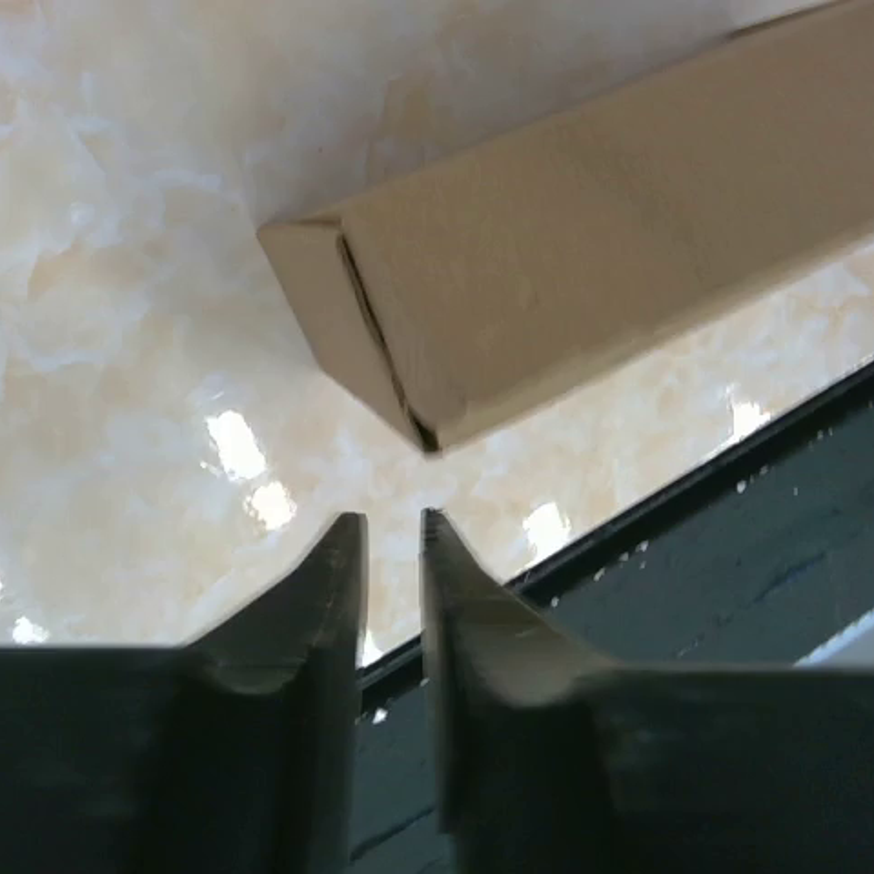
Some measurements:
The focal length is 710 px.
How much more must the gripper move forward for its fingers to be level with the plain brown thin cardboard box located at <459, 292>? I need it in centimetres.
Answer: Approx. 1.8 cm
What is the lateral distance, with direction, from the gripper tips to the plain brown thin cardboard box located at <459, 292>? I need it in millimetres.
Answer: Right: 12 mm
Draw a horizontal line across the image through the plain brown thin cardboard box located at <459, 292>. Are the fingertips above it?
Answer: No
